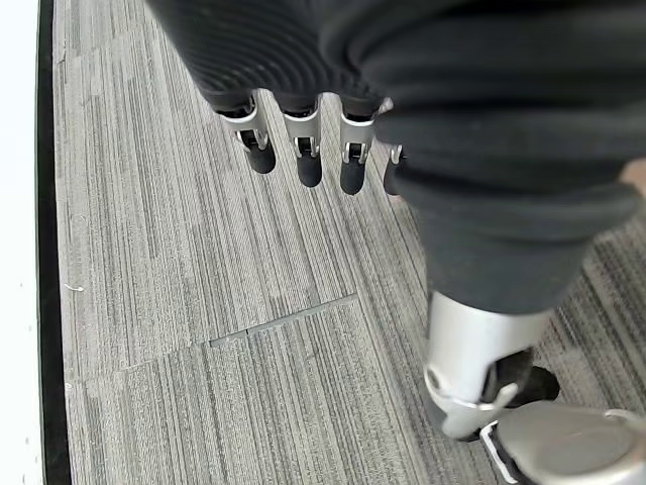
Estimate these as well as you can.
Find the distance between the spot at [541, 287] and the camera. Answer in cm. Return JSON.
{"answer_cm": 6.9}
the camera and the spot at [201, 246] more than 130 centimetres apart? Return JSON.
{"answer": false}
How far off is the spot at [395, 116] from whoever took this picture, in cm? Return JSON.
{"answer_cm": 6.2}
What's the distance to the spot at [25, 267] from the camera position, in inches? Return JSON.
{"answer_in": 27.6}
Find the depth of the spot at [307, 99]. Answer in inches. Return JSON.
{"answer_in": 4.2}
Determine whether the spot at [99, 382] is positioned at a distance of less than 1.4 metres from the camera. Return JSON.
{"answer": true}
